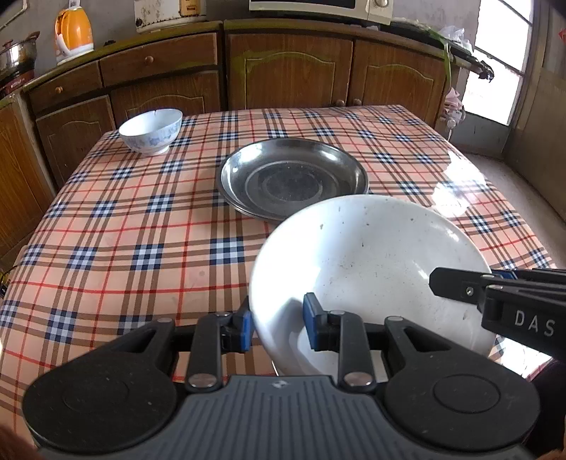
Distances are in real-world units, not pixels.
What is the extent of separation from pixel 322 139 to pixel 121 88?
659 millimetres

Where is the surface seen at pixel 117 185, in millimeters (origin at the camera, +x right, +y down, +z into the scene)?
(-285, -96, 388)

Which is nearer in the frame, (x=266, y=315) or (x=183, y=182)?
(x=266, y=315)

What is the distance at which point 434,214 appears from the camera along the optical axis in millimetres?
165

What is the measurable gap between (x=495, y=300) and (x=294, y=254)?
0.404 ft

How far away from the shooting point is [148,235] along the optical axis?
316 mm

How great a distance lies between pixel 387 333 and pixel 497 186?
6.318 ft

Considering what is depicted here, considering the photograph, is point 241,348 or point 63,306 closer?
point 241,348

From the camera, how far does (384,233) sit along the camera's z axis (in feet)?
0.607

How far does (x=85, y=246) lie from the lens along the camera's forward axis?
291 millimetres

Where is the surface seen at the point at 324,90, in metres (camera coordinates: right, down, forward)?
(0.134, -0.471, 0.721)

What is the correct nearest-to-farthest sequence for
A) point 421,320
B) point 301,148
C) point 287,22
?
1. point 421,320
2. point 301,148
3. point 287,22

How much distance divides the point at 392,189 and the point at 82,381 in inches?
17.45

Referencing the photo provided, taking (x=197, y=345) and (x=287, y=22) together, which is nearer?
(x=197, y=345)

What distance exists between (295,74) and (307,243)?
0.708 m

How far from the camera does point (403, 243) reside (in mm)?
181

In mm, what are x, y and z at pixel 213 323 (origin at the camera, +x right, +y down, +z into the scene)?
(-26, 31, 94)

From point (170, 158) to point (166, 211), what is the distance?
156mm

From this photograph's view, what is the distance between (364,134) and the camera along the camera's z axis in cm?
54.1

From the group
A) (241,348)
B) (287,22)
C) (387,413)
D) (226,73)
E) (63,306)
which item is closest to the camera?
(387,413)

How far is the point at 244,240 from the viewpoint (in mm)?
318

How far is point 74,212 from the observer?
327 mm

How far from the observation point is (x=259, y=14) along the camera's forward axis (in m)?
0.626
